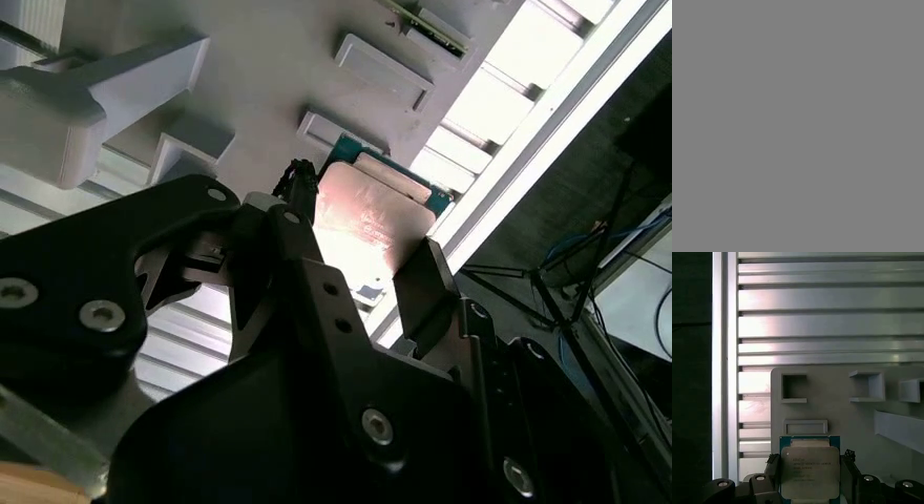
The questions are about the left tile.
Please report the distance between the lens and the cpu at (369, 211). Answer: 14.6 centimetres
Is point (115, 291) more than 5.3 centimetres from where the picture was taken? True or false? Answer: True
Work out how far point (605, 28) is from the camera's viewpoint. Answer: 22.9 centimetres
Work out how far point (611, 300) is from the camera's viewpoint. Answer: 121.6 centimetres
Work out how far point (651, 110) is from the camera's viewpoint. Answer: 105.0 centimetres
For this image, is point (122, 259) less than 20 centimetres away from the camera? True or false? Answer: True
